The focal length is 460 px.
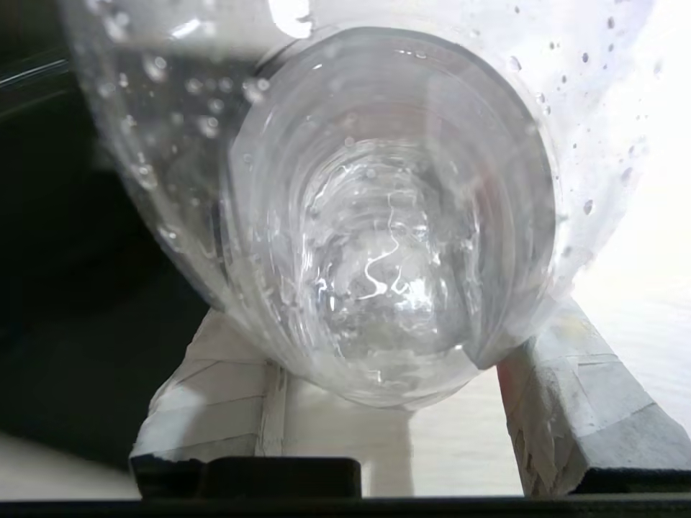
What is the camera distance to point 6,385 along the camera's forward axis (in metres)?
0.24

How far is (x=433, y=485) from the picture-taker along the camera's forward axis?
0.672ft

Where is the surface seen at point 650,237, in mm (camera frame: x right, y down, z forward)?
(145, -10, 217)

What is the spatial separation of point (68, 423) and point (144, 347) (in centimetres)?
5.5

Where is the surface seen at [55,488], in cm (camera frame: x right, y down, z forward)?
(-14.5, 11.4, 22.6)

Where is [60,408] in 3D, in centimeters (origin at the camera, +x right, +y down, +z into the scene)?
(-14.8, 7.7, 23.5)

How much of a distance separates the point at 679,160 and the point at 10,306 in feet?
1.18

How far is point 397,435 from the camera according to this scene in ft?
0.69

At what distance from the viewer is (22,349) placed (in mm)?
245

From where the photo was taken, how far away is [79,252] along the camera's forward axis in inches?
9.93

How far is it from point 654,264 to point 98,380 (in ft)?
0.92

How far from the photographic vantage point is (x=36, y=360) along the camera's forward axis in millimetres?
243

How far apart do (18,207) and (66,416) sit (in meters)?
0.12

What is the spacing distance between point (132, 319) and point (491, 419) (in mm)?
185

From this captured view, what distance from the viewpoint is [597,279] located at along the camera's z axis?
0.708 feet

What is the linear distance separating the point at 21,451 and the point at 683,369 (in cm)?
32.4

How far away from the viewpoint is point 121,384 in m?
0.23

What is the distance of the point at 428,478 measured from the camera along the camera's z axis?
0.21 meters
